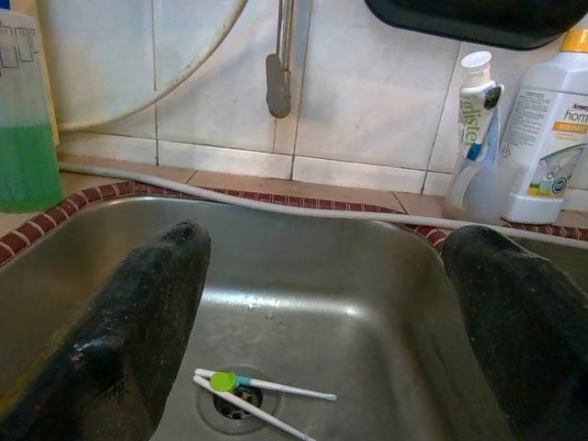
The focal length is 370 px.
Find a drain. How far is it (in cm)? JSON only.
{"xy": [219, 413], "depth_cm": 36.8}
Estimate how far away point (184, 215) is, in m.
0.459
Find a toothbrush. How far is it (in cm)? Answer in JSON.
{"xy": [227, 380], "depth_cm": 39.4}
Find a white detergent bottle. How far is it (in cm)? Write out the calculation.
Location: (546, 133)
Endpoints: (544, 62), (544, 223)
Size in pixels = 223 − 62 = 161 px
Real size ≈ 20.0 cm
Distance = focal length × real size ÷ size in pixels = 370 × 20.0 ÷ 161 = 46.0 cm
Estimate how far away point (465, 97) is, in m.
0.403
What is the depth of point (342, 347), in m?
0.464
